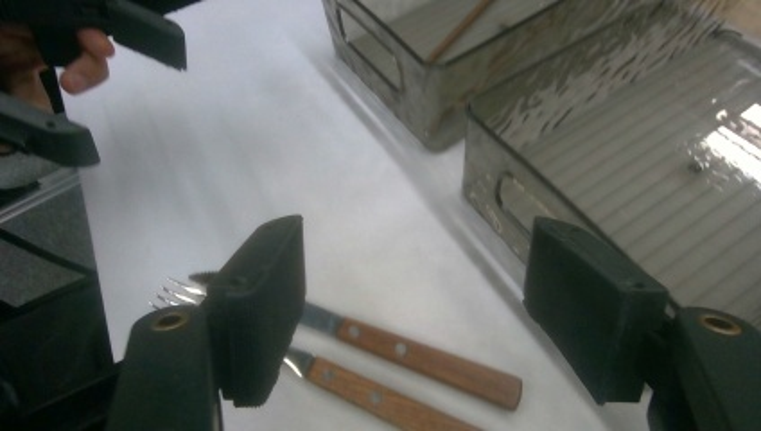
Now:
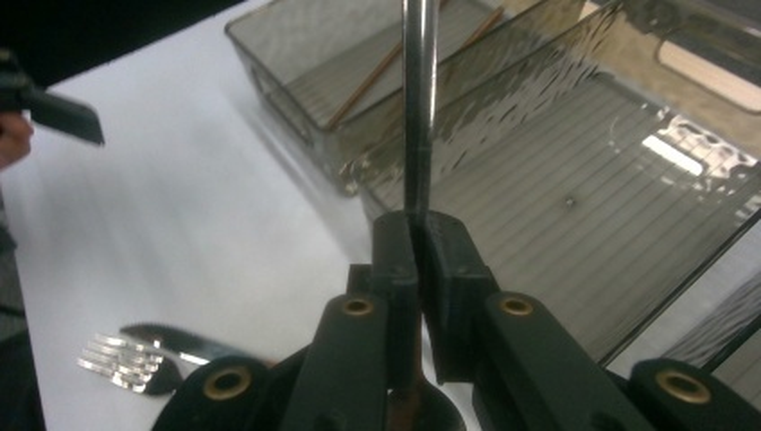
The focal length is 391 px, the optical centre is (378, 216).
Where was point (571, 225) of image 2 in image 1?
[695, 194]
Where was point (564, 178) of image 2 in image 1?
[684, 144]
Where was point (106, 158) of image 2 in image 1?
[173, 104]
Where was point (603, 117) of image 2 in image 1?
[730, 79]
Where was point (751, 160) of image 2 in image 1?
out of view
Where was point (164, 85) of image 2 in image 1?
[232, 33]
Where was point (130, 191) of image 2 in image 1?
[198, 136]
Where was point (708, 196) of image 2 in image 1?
out of view
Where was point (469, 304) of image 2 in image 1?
on the gripper
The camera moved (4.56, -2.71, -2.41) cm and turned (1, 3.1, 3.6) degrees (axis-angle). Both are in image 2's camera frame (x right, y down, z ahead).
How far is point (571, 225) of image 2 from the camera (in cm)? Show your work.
In image 1: (695, 194)
Lens distortion: small
Corrected for the turn = (695, 194) rotated by (-1, -3.1, -3.6) degrees = (659, 183)
Parallax in x = 659 - 571 = 88 px
Pixels from centre = 659 - 378 = 281 px
Depth = (focal length × move right - pixels from centre × move ahead) / parallax = (391 × 4.56 - 281 × (-2.41)) / 88 = (1782.96 - (-677.21)) / 88 = 2460.17 / 88 = 28.0 cm
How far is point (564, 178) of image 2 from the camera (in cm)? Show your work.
In image 1: (684, 144)
Lens distortion: small
Corrected for the turn = (684, 144) rotated by (-1, -3.1, -3.6) degrees = (646, 136)
Parallax in x = 646 - 564 = 82 px
Pixels from centre = 646 - 378 = 268 px
Depth = (focal length × move right - pixels from centre × move ahead) / parallax = (391 × 4.56 - 268 × (-2.41)) / 82 = (1782.96 - (-645.88)) / 82 = 2428.84 / 82 = 29.6 cm
